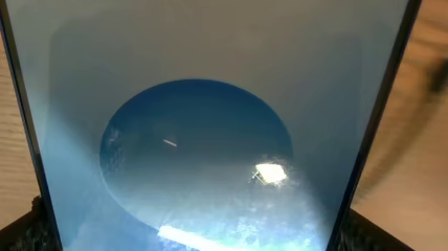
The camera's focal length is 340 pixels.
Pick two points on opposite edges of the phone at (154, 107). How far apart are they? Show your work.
Actual size ≈ 7.2 cm
Edges: (21, 107), (382, 107)
Apparent size = 382 - 21 = 361 px
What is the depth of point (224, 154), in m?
0.07
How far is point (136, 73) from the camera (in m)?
0.06
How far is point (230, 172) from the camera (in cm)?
7.4
